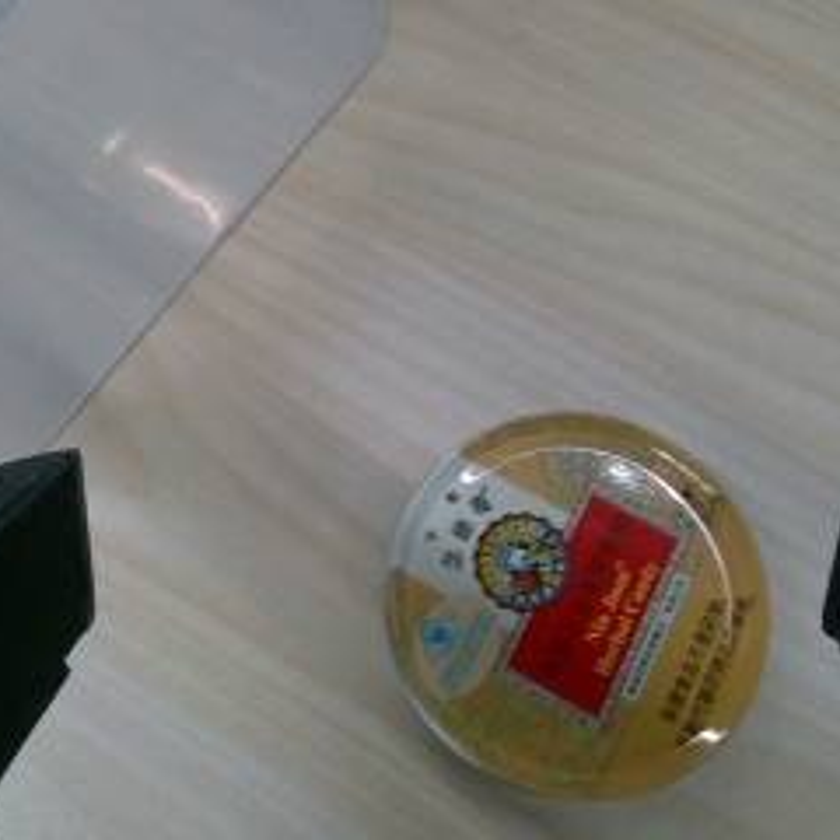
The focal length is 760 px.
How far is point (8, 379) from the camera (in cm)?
17.7
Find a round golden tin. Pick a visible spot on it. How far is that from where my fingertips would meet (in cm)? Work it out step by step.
Where the fingertips would meet: at (440, 464), depth ≈ 11.2 cm
Round golden tin: at (579, 586), depth ≈ 13.9 cm
Forward = object depth − fingertip depth = 13.9 − 11.2 = 2.7 cm
Right of the fingertips ≈ 2.8 cm
Down from the fingertips ≈ 2.4 cm
Total distance = √(forward² + right² + down²) = √(2.7² + 2.8² + 2.4²) = 4.6 cm
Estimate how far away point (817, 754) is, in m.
0.15
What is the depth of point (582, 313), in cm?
18.0
